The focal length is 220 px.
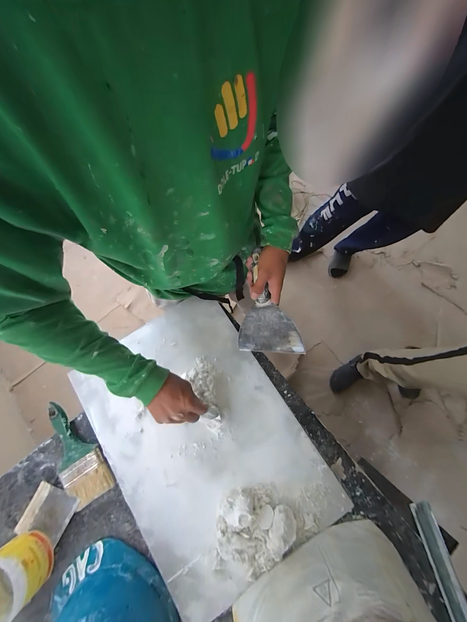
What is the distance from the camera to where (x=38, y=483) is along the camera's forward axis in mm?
515

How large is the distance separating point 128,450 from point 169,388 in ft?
0.84

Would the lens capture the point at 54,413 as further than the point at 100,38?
Yes

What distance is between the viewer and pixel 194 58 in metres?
0.18

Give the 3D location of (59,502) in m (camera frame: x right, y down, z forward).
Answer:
(-0.380, 0.417, 0.486)

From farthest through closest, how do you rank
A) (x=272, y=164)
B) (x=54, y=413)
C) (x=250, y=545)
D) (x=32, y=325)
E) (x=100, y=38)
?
(x=54, y=413) → (x=250, y=545) → (x=272, y=164) → (x=32, y=325) → (x=100, y=38)

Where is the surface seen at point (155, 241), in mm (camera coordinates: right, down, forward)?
(-106, -95, 305)

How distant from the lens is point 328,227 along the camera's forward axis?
102.7cm

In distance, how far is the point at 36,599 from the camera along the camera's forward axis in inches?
18.06

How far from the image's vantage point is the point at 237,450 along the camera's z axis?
0.51m

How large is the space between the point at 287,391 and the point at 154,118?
0.55 metres

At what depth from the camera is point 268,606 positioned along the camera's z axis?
379mm

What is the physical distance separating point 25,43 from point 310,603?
683 mm

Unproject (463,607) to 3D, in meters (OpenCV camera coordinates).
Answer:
(0.447, 0.576, 0.434)

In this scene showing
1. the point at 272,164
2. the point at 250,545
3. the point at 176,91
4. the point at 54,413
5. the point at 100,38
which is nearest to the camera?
the point at 100,38

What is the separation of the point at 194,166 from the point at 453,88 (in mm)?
709

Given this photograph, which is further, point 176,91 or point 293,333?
point 293,333

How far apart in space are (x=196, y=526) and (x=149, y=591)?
134 millimetres

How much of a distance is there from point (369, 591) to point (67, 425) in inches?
25.36

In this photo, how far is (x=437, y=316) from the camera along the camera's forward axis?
1373 mm

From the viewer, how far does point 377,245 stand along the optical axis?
108.6 cm

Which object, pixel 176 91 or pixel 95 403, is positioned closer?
pixel 176 91

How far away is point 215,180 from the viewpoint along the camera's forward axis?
0.27m
